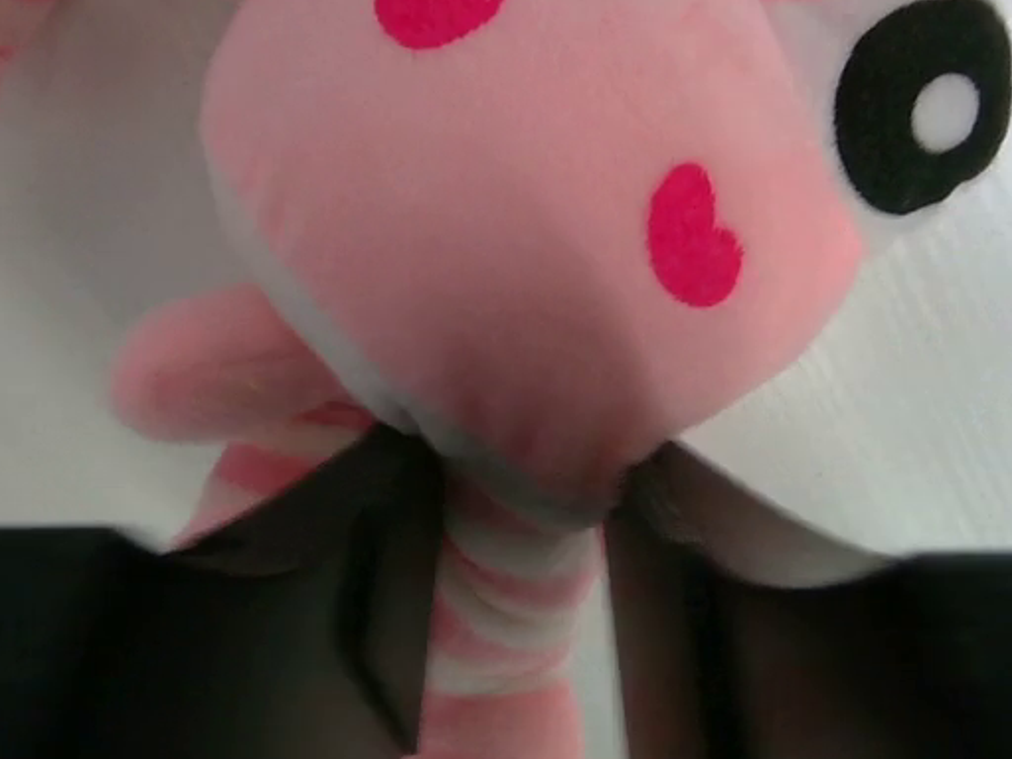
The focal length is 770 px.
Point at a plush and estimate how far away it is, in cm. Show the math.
Pixel: (556, 180)
Edges: (218, 53), (731, 402)
Size in the image = √((731 − 218)² + (402 − 53)²) = 620 px
Actual size ≈ 8.5 cm
Distance = focal length × actual size / size in the image = 770 × 8.5 / 620 = 10.6 cm
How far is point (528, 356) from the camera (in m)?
0.105
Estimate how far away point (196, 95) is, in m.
0.157
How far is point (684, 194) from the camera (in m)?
0.100
